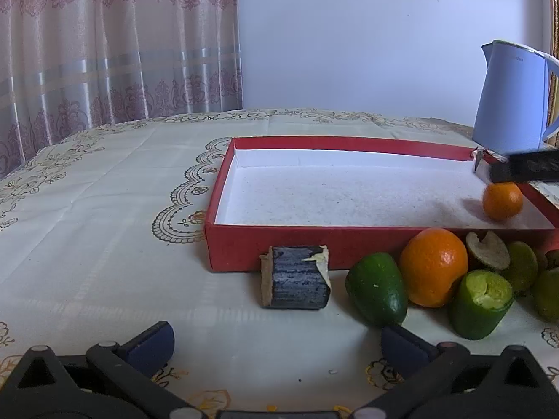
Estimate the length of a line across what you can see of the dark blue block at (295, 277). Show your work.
Physical span ≈ 3.3 cm
Edges: (295, 246), (296, 309)
Span in the image = √((296 - 295)² + (309 - 246)²) = 63 px
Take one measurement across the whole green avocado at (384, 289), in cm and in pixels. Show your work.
Physical span ≈ 2.9 cm
Edges: (350, 300), (403, 283)
Span in the image = √((403 - 350)² + (300 - 283)²) = 56 px
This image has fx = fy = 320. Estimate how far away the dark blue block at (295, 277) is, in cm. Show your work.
Distance from the camera = focal length × physical span / span in the image = 320 × 3.3 / 63 = 16.8 cm
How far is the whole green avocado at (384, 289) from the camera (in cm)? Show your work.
Distance from the camera = focal length × physical span / span in the image = 320 × 2.9 / 56 = 16.6 cm
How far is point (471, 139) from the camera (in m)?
0.519
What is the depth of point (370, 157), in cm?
33.6
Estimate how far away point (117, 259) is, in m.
0.207
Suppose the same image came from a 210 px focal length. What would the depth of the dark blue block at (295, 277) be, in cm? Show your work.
Distance from the camera = focal length × physical span / span in the image = 210 × 3.3 / 63 = 11.0 cm
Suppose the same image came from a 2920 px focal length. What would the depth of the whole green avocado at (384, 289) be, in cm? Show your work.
Distance from the camera = focal length × physical span / span in the image = 2920 × 2.9 / 56 = 151.2 cm
